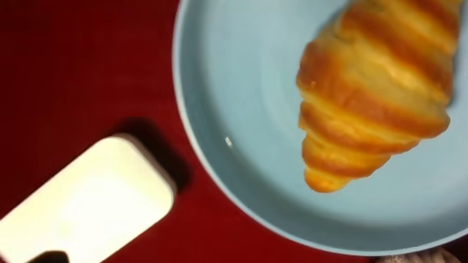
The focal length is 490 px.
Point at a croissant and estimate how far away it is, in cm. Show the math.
Pixel: (376, 74)
Opposite edges: (301, 63), (452, 84)
Span in pixels = √((452 - 301)² + (84 - 63)²) = 152 px
Physical span ≈ 7.0 cm
Depth = focal length × physical span / span in pixels = 490 × 7.0 / 152 = 22.6 cm
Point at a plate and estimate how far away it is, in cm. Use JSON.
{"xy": [250, 13], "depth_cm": 28.0}
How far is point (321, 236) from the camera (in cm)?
29.4
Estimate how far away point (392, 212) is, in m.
0.299
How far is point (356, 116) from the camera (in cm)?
22.8
